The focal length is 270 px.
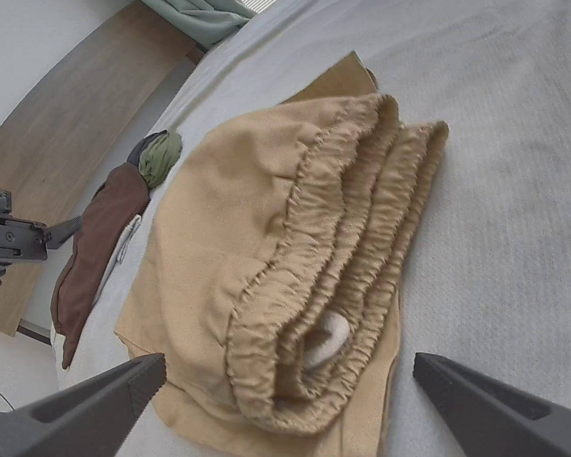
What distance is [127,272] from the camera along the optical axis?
1.168 feet

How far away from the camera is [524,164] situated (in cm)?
8.6

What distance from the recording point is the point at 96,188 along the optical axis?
0.86 metres

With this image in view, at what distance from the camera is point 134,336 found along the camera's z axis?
0.588ft

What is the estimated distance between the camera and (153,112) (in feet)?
3.38

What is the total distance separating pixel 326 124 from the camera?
13.3cm

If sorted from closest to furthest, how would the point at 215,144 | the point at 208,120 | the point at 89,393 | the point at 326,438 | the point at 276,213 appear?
the point at 89,393
the point at 326,438
the point at 276,213
the point at 215,144
the point at 208,120

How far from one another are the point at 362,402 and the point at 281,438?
39 millimetres

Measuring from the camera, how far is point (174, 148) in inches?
18.42

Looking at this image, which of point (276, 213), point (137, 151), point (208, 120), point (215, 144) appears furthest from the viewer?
point (137, 151)

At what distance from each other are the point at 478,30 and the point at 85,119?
1.15 m

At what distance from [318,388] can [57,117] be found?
1.16 meters

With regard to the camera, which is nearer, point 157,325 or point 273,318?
point 273,318

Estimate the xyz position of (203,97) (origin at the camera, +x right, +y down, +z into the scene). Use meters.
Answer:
(-0.192, -0.303, 0.572)

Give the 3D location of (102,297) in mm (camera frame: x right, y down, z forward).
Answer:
(-305, 116, 392)

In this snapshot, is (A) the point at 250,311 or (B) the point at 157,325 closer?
(A) the point at 250,311

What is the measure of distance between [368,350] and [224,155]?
0.537ft

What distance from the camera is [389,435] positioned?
77mm

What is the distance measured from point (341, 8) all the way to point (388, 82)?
27.4 cm

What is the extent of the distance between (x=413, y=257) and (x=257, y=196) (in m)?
0.09

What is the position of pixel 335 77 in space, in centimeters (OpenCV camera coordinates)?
(3.6, -10.8, 17.5)

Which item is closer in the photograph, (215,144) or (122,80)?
(215,144)

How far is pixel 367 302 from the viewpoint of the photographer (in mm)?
102
